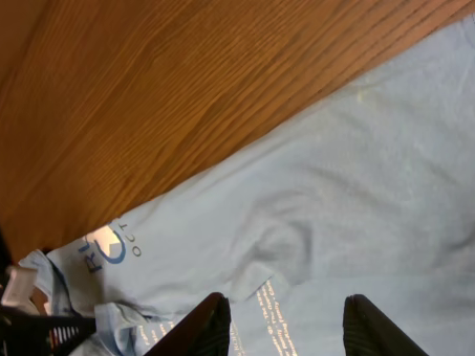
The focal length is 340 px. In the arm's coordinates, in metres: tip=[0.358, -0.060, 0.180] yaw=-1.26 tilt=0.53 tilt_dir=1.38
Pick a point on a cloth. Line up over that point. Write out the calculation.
Cloth: at (394, 202)
Spot straight below the gripper: (400, 193)
Error right in the image ≈ -0.005 m
Error up in the image ≈ -0.008 m
Image right, in the arm's axes = (cos(yaw), sin(yaw)) = (cos(-1.26), sin(-1.26)) = (0.306, -0.952)
Image up, in the arm's axes = (-sin(yaw), cos(yaw)) = (0.952, 0.306)
Move = error right × image right + error up × image up = -0.005 × (0.306, -0.952) + (-0.008) × (0.952, 0.306) = (-0.009, 0.002) m
Goal = tip + move = (0.358, -0.060) + (-0.009, 0.002) = (0.349, -0.058) m
Distance to move = √((-0.009)² + 0.002²) = 0.009 m
Lined up before moving (within 0.02 m)? 0.009 < 0.02, so yes
